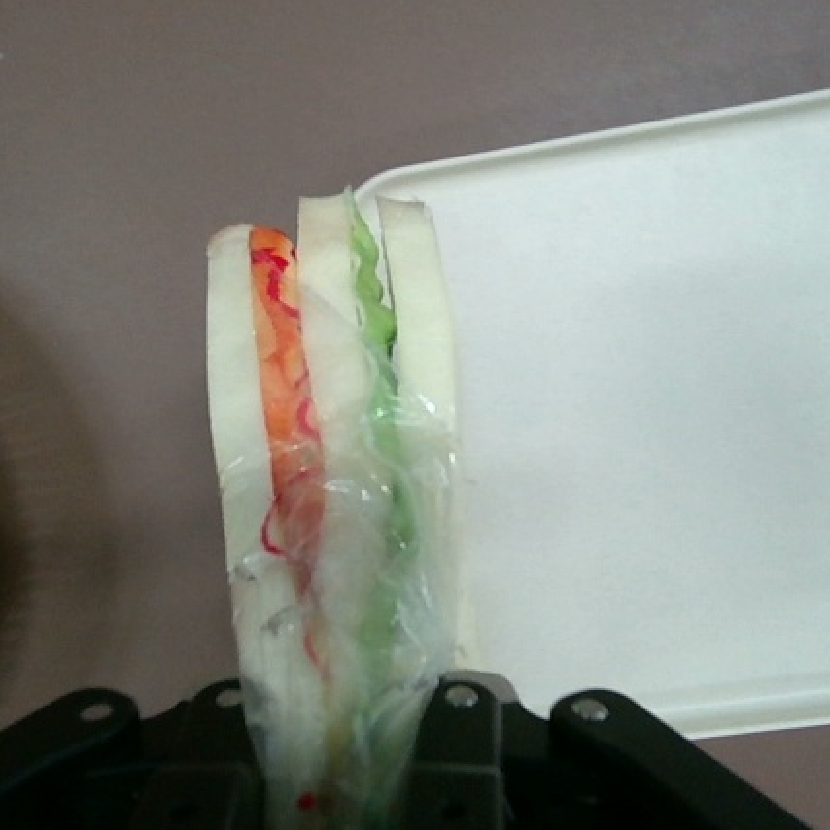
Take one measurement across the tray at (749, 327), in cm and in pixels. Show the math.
Physical span ≈ 26.8 cm
Edge pixels: (698, 115), (810, 721)
Apparent span = √((810 - 698)² + (721 - 115)²) = 616 px
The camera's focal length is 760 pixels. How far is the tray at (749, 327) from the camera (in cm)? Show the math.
Depth = focal length · physical span / apparent span = 760 · 26.8 / 616 = 33.1 cm
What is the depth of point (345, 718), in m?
0.104
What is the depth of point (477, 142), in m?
0.322
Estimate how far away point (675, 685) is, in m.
0.336
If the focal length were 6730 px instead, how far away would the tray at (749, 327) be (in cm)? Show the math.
Depth = focal length · physical span / apparent span = 6730 · 26.8 / 616 = 292.8 cm
